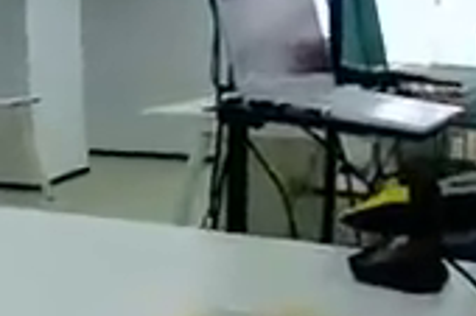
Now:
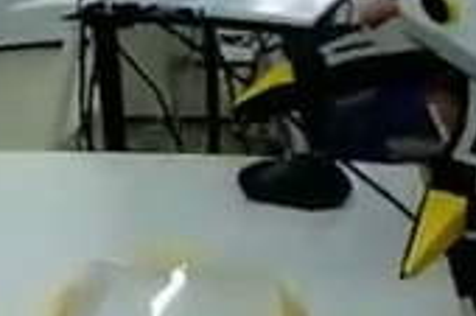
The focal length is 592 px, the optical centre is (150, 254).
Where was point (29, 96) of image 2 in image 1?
[149, 202]
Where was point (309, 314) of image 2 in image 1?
out of view
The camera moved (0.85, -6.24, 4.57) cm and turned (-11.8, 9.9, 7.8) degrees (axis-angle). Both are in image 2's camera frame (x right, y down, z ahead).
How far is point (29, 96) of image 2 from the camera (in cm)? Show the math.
In image 1: (149, 202)
Lens distortion: too large to triangulate
Depth ≈ 351.5 cm
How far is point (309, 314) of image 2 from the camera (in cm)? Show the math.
In image 1: out of view, so can't triangulate
Depth ≈ 37.3 cm
